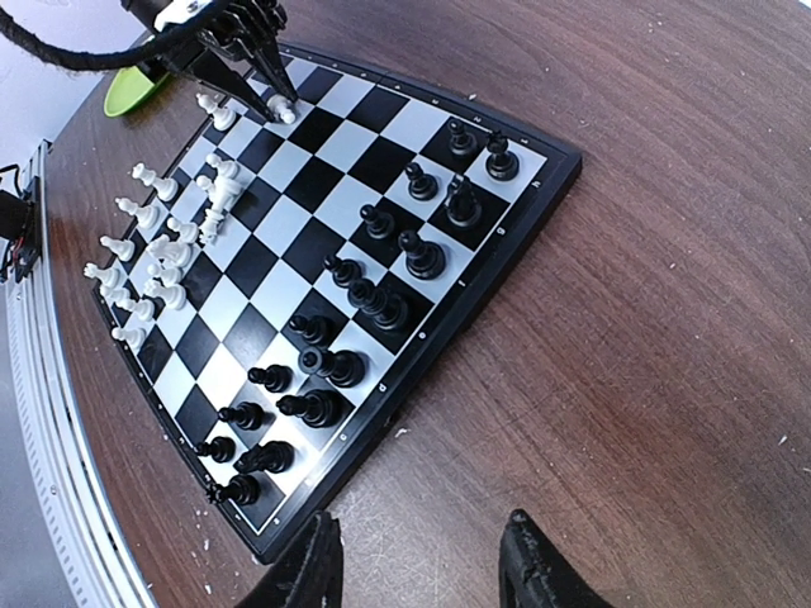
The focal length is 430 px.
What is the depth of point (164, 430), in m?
0.243
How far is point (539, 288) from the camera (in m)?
0.209
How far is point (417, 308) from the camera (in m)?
0.208
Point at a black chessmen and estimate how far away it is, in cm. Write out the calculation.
Pixel: (423, 253)
Endpoints: (405, 259), (440, 247)
Size in pixels = √((440 - 405)² + (259 - 247)²) = 37 px
Physical size ≈ 1.8 cm
Distance = focal length · physical size / size in pixels = 430 · 1.8 / 37 = 20.9 cm
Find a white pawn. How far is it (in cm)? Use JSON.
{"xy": [145, 214], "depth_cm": 29.3}
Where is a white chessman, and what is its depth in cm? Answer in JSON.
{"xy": [165, 186], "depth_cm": 29.4}
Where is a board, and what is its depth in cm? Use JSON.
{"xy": [370, 120], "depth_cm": 25.3}
